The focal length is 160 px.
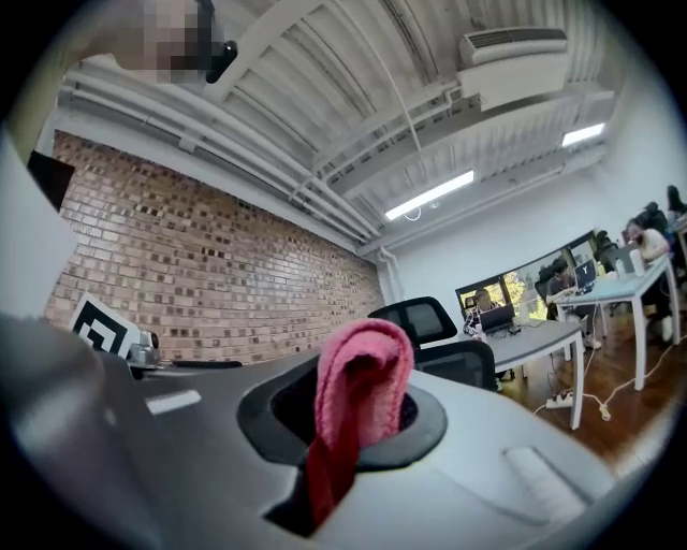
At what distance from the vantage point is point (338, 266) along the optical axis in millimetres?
2263

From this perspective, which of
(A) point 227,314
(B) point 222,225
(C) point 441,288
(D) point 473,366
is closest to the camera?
(D) point 473,366

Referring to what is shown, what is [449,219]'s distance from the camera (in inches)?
92.19

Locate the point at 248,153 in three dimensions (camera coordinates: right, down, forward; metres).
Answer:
(-0.769, -0.926, 1.004)

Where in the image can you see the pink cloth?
(363, 371)

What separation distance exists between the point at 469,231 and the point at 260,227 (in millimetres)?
3241

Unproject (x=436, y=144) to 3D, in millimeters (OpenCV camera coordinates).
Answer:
(953, -1316, 1313)

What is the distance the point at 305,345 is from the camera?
1335 millimetres

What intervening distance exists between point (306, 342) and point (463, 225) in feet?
10.331

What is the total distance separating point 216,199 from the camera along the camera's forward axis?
1046 mm

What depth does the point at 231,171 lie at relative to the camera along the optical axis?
1.206 meters

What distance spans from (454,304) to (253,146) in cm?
349.1

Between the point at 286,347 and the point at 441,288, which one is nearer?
the point at 286,347

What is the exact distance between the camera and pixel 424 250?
2889 millimetres

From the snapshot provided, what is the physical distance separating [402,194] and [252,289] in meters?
2.516

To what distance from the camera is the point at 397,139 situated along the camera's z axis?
1.531m

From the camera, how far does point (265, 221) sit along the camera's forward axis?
1.430m

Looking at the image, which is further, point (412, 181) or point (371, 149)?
point (412, 181)
